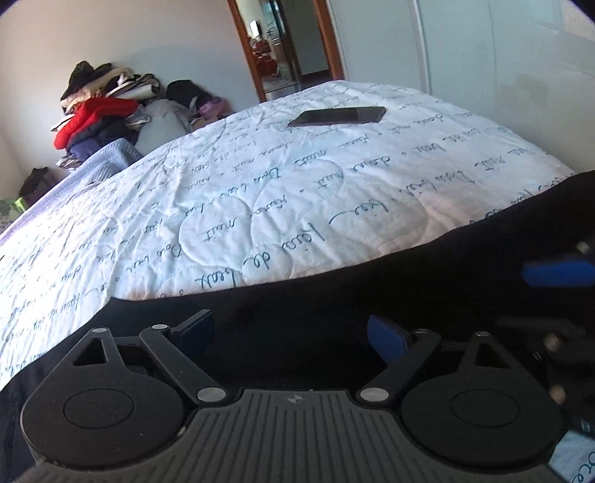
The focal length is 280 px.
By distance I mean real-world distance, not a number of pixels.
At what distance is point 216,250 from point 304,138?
222 millimetres

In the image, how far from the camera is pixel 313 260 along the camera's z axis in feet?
0.694

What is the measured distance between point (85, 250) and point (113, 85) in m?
1.959

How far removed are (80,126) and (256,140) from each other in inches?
70.31

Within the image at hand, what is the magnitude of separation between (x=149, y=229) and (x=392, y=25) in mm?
1027

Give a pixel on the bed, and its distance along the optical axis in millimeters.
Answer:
(260, 193), 301 millimeters

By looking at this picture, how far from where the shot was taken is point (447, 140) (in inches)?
11.05

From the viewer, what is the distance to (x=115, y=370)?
62mm

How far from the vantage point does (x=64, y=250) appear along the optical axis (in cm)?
37.5

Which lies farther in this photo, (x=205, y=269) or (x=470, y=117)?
(x=470, y=117)

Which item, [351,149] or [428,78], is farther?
[428,78]

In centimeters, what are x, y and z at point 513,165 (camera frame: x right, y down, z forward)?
(23.4, -8.8, 21.7)

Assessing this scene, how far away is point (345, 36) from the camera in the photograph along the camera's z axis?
110.2cm

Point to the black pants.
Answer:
[335,297]

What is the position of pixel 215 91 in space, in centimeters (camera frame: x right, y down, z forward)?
(-69.1, -138.2, 210.7)

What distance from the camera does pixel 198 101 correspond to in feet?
6.297

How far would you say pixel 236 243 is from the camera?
0.821 ft

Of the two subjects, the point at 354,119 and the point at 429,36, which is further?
the point at 429,36

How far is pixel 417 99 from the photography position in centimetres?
39.9
